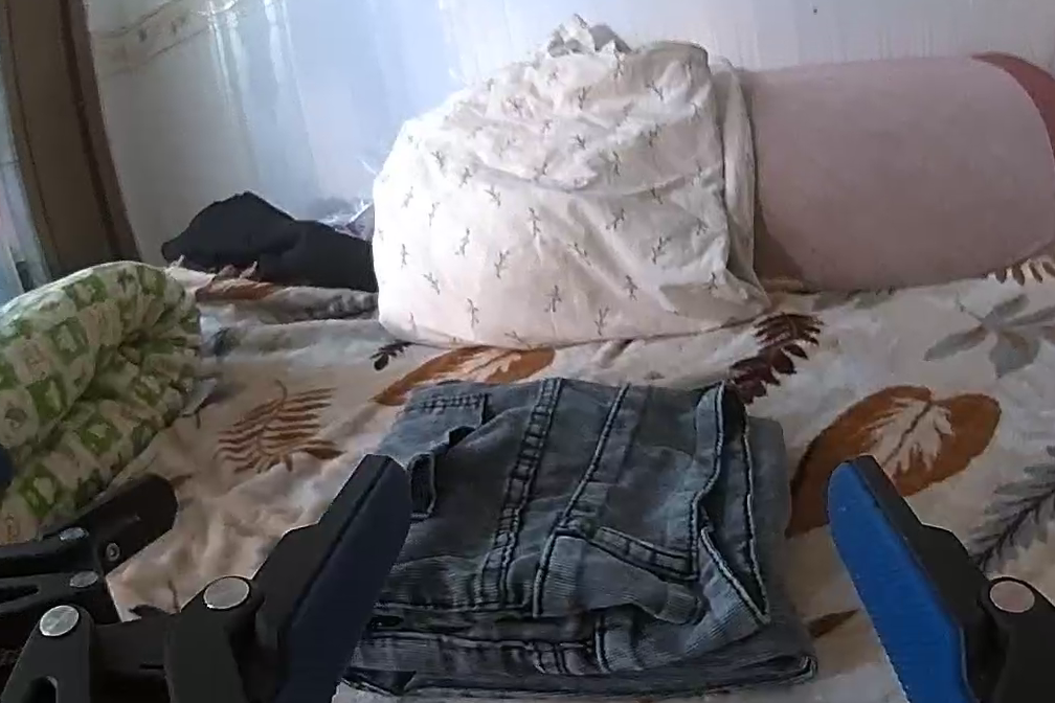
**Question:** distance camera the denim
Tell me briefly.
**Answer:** Estimated at 10.4 inches.

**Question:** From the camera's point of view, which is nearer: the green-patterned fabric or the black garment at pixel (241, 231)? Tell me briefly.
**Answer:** Looks like the green-patterned fabric.

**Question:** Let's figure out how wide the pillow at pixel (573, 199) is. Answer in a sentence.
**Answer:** I'd estimate 15.6 inches.

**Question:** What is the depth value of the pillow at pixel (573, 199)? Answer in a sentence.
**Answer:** It's 22.3 inches away.

